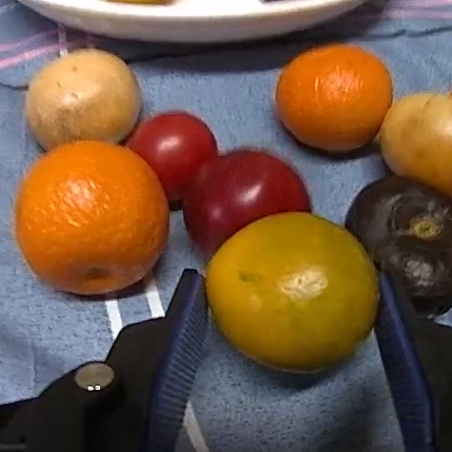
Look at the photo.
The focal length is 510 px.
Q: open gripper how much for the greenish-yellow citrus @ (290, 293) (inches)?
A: Around 1.6 inches
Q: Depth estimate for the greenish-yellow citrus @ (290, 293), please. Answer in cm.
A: Around 11.1 centimetres
